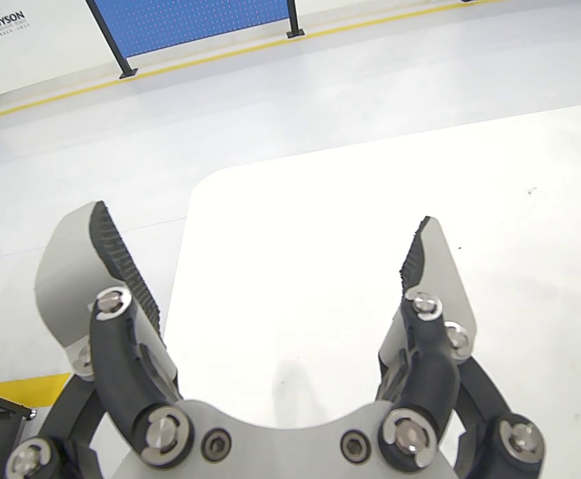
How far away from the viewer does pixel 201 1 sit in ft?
7.53

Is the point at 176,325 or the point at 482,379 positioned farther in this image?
the point at 176,325

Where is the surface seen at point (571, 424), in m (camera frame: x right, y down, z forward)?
(0.187, 0.124, 0.213)

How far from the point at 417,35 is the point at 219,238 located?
2518mm

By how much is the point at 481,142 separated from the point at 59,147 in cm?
248.1

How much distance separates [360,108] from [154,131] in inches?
49.46

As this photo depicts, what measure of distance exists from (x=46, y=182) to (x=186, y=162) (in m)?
0.90

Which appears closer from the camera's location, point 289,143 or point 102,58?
point 289,143

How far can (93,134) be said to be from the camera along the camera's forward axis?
6.888 feet

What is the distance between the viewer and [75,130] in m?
2.18

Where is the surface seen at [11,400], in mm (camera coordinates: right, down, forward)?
(-984, 573, 1110)

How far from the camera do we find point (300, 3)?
2392mm

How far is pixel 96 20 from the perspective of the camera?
229.1cm

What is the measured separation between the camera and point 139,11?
90.19 inches

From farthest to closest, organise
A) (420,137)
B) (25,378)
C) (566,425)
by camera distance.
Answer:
(25,378) > (420,137) > (566,425)

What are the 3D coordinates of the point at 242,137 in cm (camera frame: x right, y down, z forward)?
(-26.3, -56.7, 177.9)

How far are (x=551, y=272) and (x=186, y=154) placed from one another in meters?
1.77

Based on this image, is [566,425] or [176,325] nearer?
[566,425]

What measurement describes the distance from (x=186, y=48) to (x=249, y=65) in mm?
651

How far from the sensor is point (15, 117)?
2.50 m

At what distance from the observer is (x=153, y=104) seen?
2.21m

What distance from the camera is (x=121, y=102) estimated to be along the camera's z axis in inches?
91.51

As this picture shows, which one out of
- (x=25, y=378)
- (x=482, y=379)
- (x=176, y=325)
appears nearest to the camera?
(x=482, y=379)
